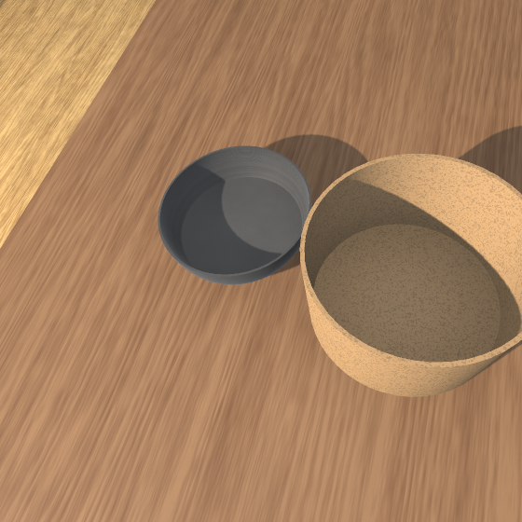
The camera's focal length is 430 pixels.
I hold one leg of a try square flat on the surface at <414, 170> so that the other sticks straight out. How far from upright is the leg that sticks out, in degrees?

90°

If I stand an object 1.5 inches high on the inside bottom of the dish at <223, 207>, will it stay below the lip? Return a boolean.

false

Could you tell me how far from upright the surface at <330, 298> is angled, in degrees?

90°

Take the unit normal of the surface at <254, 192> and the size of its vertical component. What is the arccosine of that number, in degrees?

0°

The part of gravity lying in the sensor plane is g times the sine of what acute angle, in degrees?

29°

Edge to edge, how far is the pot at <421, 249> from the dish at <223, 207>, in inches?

0.4 inches

